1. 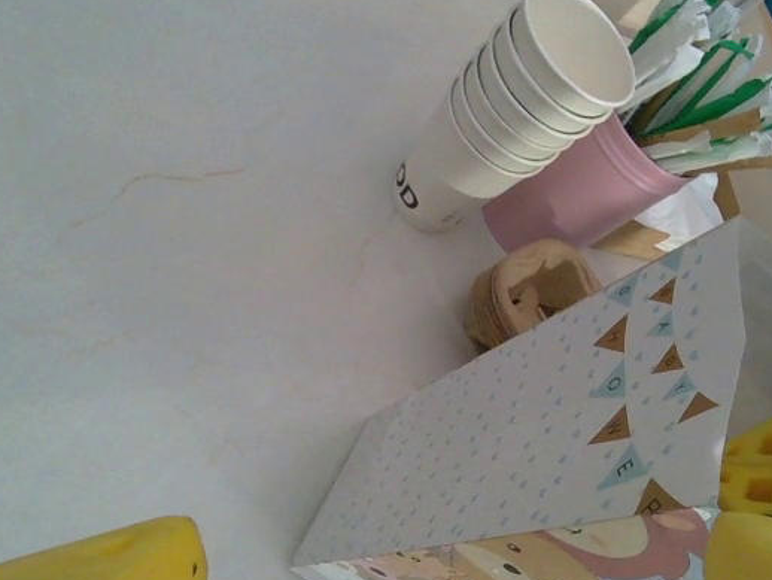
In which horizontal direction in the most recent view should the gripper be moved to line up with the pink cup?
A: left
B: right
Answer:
B
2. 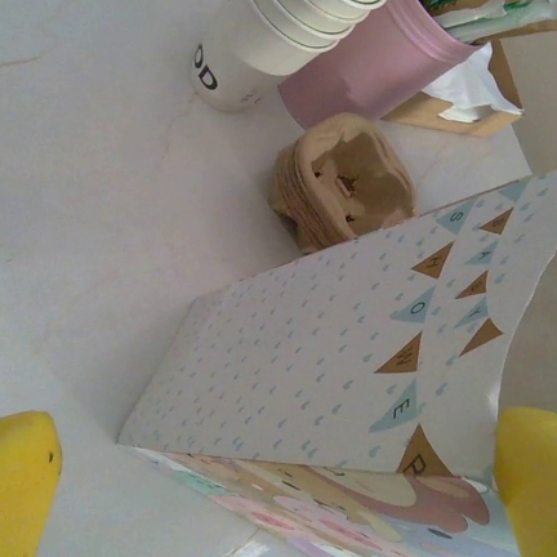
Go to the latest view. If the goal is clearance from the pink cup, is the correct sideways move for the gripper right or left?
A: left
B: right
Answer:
A
